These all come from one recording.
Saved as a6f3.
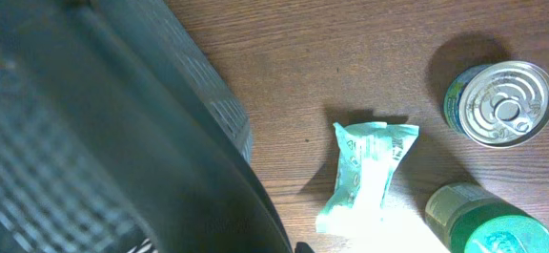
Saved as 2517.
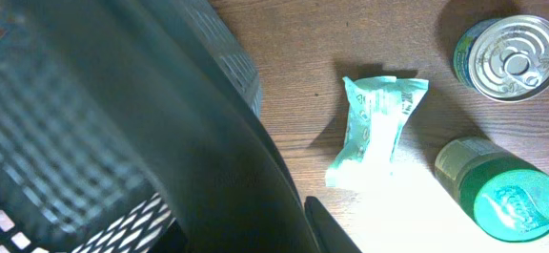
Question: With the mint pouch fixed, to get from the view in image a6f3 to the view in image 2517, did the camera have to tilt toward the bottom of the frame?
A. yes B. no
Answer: A

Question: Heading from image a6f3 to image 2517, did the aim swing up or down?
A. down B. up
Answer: A

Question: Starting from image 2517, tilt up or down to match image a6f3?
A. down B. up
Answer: B

